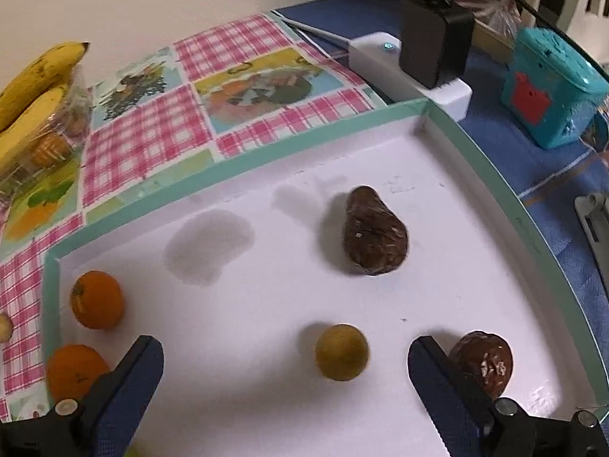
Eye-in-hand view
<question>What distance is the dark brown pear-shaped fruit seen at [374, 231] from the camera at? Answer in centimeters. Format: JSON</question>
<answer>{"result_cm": 15.1}</answer>
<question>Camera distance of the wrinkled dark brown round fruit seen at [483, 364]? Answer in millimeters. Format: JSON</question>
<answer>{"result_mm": 115}</answer>
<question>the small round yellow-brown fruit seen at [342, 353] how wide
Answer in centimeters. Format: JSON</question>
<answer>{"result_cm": 2.5}</answer>
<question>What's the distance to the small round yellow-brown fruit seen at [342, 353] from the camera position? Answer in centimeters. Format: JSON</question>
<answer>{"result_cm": 13.7}</answer>
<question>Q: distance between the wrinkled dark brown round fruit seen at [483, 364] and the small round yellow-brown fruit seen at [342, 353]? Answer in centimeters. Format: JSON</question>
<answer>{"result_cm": 6.4}</answer>
